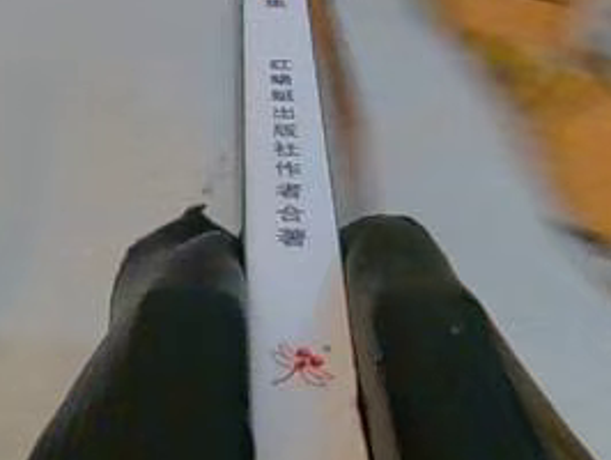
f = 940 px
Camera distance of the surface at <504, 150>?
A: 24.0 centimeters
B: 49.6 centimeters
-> B: 49.6 centimeters
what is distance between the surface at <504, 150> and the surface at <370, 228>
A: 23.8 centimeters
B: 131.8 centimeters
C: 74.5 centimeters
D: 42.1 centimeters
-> D: 42.1 centimeters
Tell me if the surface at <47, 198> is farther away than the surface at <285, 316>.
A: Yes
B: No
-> A: Yes
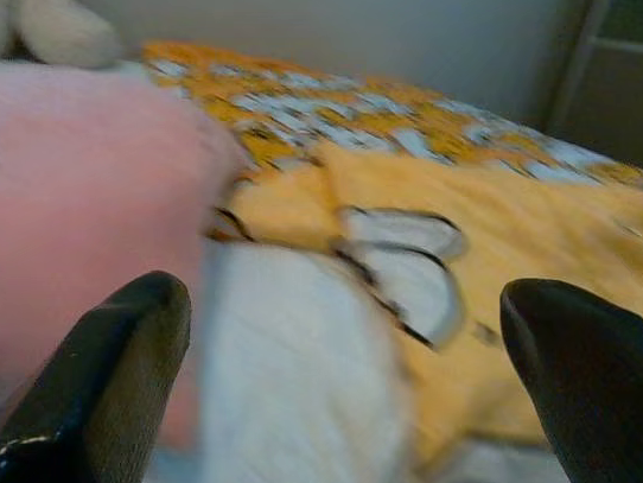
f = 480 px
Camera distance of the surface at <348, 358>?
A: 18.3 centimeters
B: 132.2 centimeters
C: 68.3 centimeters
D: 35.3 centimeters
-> D: 35.3 centimeters
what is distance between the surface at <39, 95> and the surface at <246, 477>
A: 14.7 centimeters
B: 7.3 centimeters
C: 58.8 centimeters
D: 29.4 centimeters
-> D: 29.4 centimeters
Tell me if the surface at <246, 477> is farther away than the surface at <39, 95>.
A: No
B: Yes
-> A: No
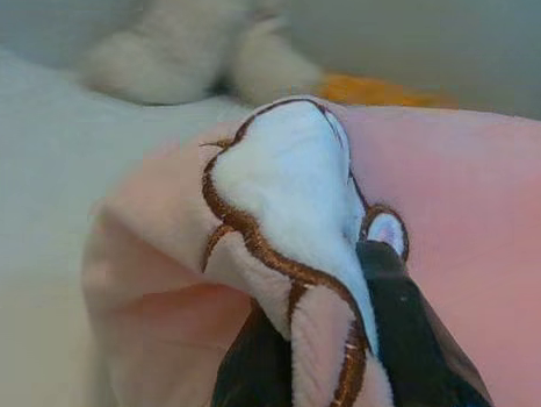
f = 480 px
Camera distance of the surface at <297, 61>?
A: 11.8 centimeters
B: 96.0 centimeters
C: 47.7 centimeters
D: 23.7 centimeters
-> B: 96.0 centimeters
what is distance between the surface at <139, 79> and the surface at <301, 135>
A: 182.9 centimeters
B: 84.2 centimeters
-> B: 84.2 centimeters
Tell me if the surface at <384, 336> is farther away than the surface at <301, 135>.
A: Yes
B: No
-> B: No
